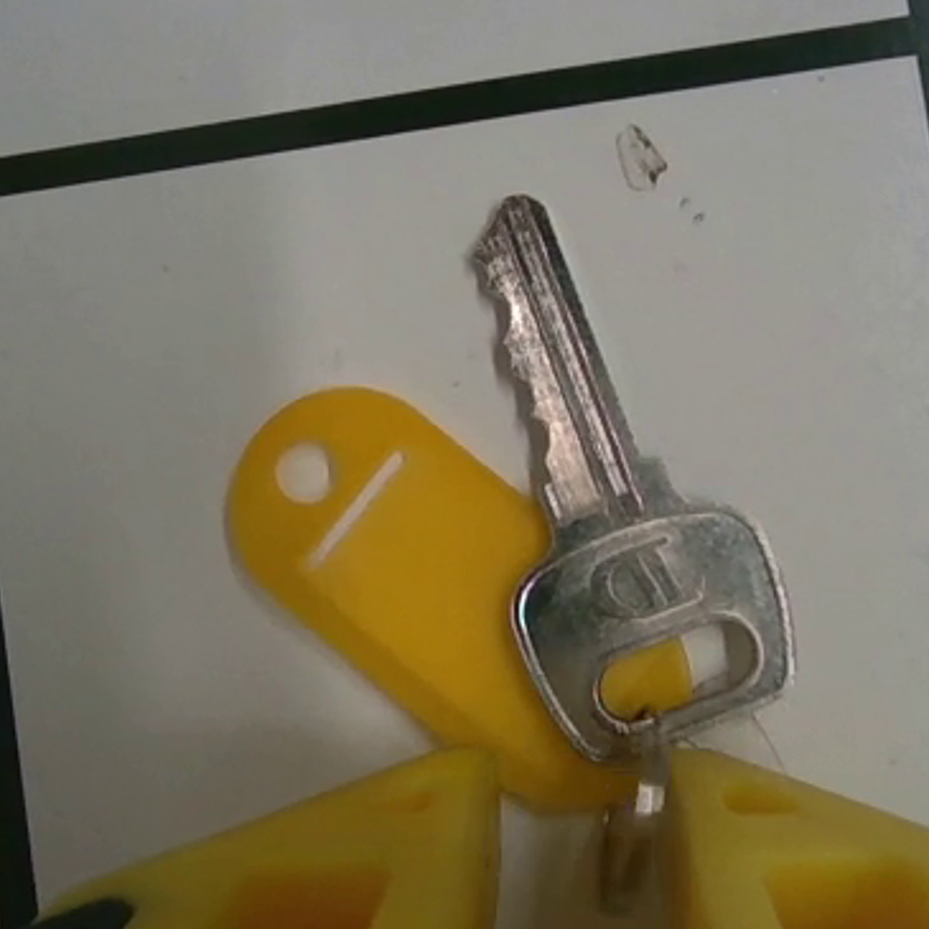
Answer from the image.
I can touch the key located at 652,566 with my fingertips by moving 0.7 cm to the right, 1.9 cm up and 1.0 cm forward.
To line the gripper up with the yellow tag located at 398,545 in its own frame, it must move 2.1 cm up.
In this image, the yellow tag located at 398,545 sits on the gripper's left.
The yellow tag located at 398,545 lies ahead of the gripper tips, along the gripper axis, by 1.1 cm.
